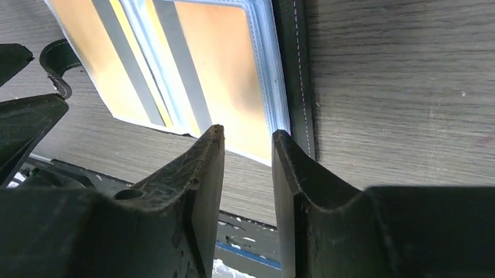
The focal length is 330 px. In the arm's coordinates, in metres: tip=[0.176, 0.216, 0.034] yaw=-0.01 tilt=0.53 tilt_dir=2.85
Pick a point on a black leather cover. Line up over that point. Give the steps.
Black leather cover: at (58, 58)
Where the gripper would land: (259, 119)
Offset right in the image ≈ -0.141 m
Offset up in the image ≈ -0.009 m, ignoring height (the point only appears above the landing spot because of the viewpoint)
Image right, in the arm's axes = (cos(yaw), sin(yaw)) = (cos(-0.01), sin(-0.01)) = (1.000, -0.010)
Image up, in the arm's axes = (-sin(yaw), cos(yaw)) = (0.010, 1.000)
Move = offset right × image right + offset up × image up = -0.141 × (1.000, -0.010) + (-0.009) × (0.010, 1.000) = (-0.141, -0.008) m
Goal = tip + move = (0.176, 0.216) + (-0.141, -0.008) = (0.035, 0.208) m
Length of the move = √((-0.141)² + (-0.008)²) = 0.141 m
Lined up before the move (within 0.02 m)? 0.141 ≥ 0.02, so no
